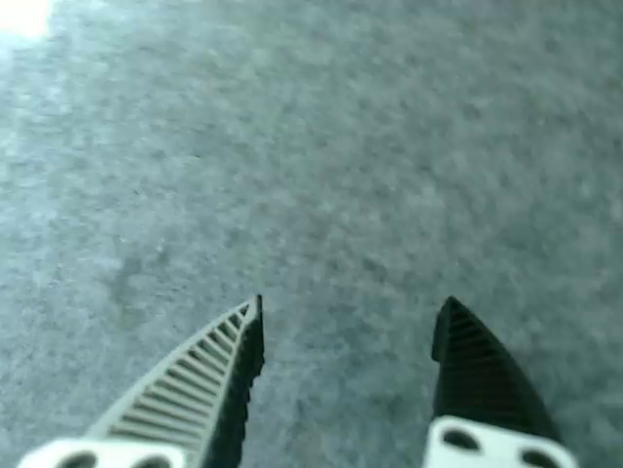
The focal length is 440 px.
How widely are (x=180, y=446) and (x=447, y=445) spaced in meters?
0.045

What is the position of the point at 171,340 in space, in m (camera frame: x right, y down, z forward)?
(-0.050, 0.041, 0.167)

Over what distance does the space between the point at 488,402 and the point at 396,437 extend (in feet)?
0.285

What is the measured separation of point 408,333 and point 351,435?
4.2cm

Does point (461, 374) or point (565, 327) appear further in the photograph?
point (565, 327)

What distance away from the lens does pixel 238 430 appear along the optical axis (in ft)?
0.329

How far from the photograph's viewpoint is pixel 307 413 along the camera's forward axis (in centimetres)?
16.4

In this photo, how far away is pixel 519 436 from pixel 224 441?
0.176 feet

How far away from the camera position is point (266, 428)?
0.164m

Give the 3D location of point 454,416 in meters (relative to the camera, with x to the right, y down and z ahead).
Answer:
(0.028, 0.034, 0.082)

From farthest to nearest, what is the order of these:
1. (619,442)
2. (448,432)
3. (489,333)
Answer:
(619,442)
(489,333)
(448,432)

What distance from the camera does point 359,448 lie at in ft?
0.532

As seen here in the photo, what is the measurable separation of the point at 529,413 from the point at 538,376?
91mm

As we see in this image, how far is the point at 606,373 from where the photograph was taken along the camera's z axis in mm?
159

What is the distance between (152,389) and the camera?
0.291 ft

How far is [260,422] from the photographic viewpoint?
0.538 ft

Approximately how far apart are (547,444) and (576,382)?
0.107 metres

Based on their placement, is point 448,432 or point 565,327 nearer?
point 448,432

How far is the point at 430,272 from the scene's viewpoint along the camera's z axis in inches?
6.47

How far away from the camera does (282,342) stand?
16.6cm

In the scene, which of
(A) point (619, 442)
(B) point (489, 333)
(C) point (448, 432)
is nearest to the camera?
(C) point (448, 432)

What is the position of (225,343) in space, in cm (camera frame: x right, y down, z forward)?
(-1.8, 2.6, 10.4)
